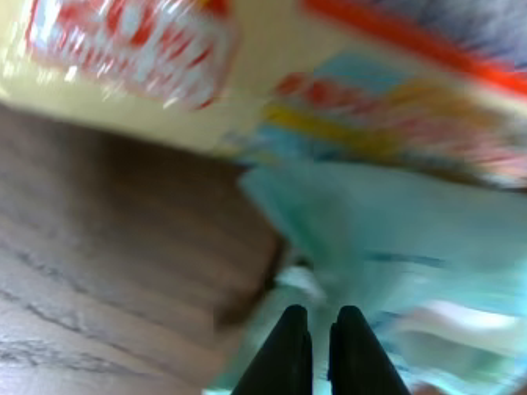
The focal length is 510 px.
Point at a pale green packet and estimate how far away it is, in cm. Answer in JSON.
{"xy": [482, 271], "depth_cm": 13.2}
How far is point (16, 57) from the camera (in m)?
0.101
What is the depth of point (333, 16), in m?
0.109
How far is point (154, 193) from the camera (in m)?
0.135
